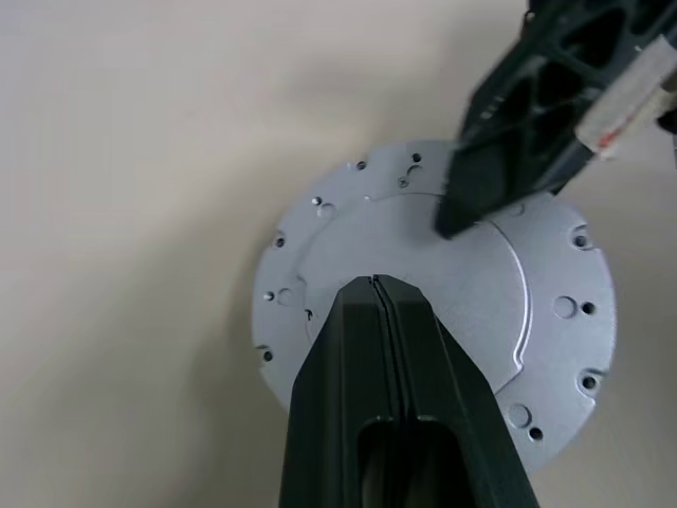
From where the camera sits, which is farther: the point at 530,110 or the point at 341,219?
the point at 341,219

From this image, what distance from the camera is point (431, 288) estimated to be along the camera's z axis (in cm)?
10.7

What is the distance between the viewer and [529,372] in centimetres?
9.4

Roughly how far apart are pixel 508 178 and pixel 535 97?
0.019 meters

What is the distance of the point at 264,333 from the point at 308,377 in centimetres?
5.2

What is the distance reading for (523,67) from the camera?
82mm

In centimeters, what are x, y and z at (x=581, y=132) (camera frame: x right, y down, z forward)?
(4.9, -2.5, 8.4)

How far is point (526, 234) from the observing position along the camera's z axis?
102 mm

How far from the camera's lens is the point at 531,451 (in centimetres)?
9.0

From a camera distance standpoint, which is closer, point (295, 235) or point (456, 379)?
point (456, 379)

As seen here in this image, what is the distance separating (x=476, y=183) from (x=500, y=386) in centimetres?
4.8

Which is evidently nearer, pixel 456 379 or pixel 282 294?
pixel 456 379

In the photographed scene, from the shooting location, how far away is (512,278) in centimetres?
10.1

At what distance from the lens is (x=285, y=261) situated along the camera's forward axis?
12.1 cm

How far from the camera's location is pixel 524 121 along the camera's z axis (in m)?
0.082

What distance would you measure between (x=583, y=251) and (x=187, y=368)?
12.3cm

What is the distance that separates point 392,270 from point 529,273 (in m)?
0.034

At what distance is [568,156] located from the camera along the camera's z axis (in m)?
0.086

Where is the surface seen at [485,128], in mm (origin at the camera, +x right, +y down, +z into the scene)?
(32, -28, 91)

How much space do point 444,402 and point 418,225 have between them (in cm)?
6.3

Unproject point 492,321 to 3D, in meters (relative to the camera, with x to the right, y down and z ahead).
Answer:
(0.037, 0.015, 0.100)
